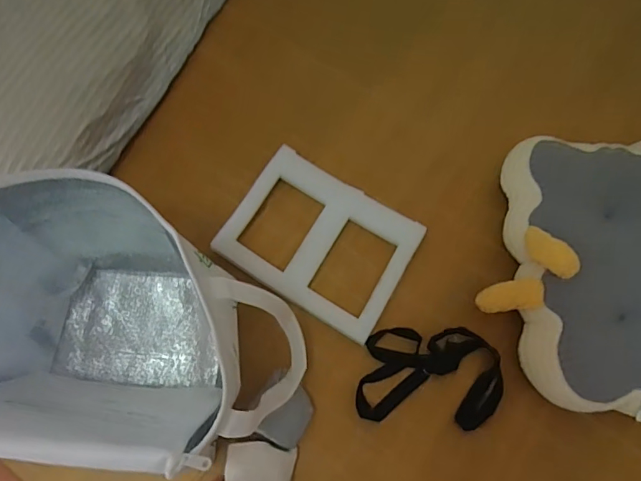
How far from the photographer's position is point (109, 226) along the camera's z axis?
25.19 inches

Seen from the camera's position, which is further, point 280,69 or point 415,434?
point 280,69

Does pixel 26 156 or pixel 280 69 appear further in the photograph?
pixel 280 69

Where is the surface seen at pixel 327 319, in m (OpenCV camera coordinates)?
(0.010, 0.114, 0.682)

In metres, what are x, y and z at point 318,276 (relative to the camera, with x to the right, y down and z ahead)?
(-0.003, 0.055, 0.716)

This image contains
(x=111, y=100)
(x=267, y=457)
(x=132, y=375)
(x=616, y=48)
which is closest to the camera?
(x=267, y=457)

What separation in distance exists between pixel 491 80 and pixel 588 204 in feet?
0.941

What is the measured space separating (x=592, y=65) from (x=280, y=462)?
86.1 cm

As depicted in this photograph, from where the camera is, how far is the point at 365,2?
2.957 feet

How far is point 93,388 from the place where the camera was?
554 mm

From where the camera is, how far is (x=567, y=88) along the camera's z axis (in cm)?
85.3

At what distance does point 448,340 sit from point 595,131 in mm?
478

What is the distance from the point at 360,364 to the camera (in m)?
0.665

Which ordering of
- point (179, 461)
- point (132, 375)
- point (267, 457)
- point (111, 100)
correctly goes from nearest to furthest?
point (179, 461)
point (267, 457)
point (132, 375)
point (111, 100)

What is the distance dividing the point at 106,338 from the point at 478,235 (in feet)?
1.907

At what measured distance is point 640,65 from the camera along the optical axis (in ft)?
2.859

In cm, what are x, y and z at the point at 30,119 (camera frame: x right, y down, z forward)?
(-42.2, -17.6, 68.5)

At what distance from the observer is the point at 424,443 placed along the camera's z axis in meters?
0.645

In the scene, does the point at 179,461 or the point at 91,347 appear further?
the point at 91,347

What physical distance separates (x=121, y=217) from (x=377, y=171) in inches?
16.35

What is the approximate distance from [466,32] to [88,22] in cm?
64.9

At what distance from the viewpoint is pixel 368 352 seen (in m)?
0.673

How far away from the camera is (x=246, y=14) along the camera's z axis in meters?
0.896
